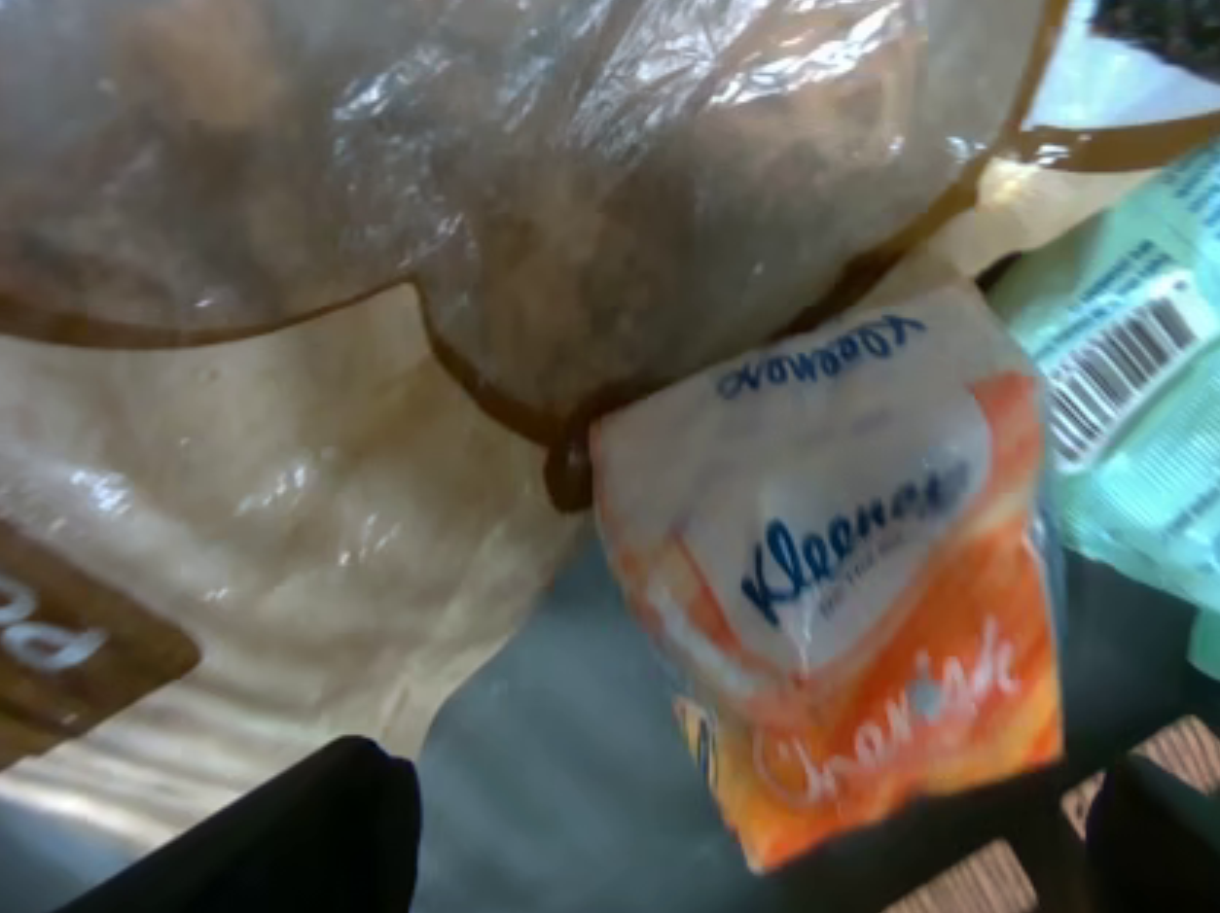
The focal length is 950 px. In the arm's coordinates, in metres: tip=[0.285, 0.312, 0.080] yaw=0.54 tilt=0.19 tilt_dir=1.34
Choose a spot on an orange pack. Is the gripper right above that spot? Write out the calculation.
Orange pack: at (821, 529)
Where the gripper would land: (719, 717)
Offset right in the image: about 0.012 m
Offset up in the image: about 0.023 m
Image right, in the arm's axes = (cos(yaw), sin(yaw)) = (cos(0.54), sin(0.54)) = (0.858, 0.514)
Image up, in the arm's axes = (-sin(yaw), cos(yaw)) = (-0.514, 0.858)
Move = offset right * image right + offset up * image up = 0.012 * (0.858, 0.514) + 0.023 * (-0.514, 0.858) = (-0.002, 0.026) m
Target = tip + move = (0.285, 0.312) + (-0.002, 0.026) = (0.283, 0.338) m
Distance to move = sqrt((-0.002)^2 + 0.026^2) = 0.026 m
Lined up (within 0.02 m)? 0.026 >= 0.02, so no
